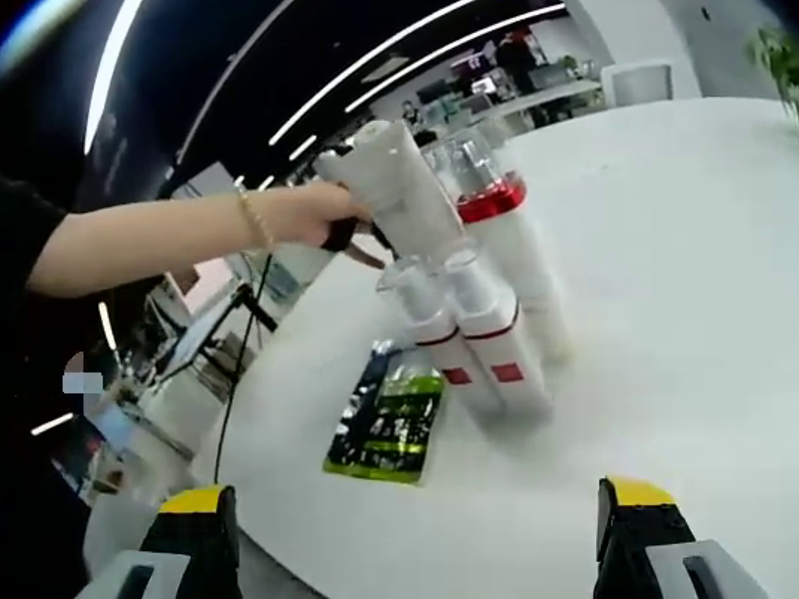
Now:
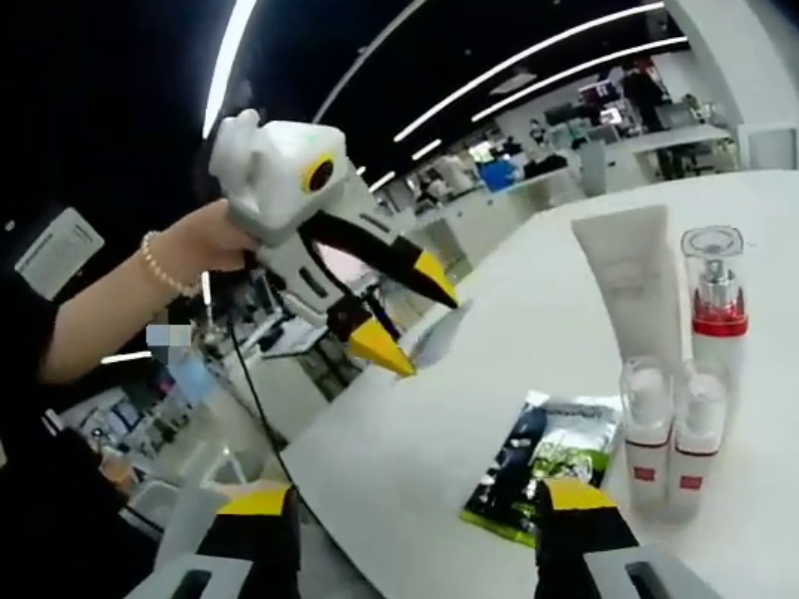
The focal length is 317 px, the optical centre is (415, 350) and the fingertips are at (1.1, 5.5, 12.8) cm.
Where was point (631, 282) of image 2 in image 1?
[391, 200]
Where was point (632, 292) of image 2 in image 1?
[396, 208]
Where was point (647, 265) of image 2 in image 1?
[401, 179]
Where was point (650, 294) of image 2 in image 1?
[411, 203]
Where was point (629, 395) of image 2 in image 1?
[395, 294]
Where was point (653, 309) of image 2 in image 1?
[419, 216]
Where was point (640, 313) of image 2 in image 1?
[407, 223]
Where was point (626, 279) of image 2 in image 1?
[387, 199]
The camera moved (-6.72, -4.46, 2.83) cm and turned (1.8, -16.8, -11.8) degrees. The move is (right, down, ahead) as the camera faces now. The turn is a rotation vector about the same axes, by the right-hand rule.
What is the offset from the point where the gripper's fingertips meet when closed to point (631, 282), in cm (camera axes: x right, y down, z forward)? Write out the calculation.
In image 1: (391, 200)
Lens distortion: too large to triangulate
Depth ≈ 14.8 cm
Right of the camera ≈ 12.4 cm
Down from the camera ≈ -3.9 cm
From the fingertips = (right, down, depth) − fingertips = (12.4, -3.9, 14.8) − (1.1, 5.5, 12.8) = (11.3, -9.4, 2.0) cm
Between the fingers? no
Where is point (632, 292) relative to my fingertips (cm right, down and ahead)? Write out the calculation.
In image 1: (396, 208)
Lens distortion: too large to triangulate
Depth ≈ 15.0 cm
Right of the camera ≈ 12.6 cm
Down from the camera ≈ -3.3 cm
From the fingertips = (right, down, depth) − fingertips = (12.6, -3.3, 15.0) − (1.1, 5.5, 12.8) = (11.5, -8.8, 2.2) cm
Between the fingers? no
